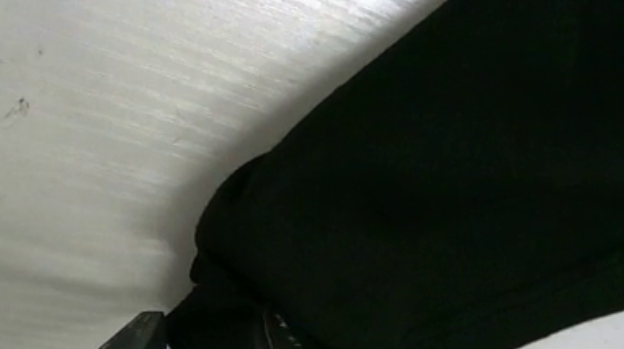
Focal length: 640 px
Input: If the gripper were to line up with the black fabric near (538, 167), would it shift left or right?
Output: right
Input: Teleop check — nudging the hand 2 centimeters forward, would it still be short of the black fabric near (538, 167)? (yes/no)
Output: yes
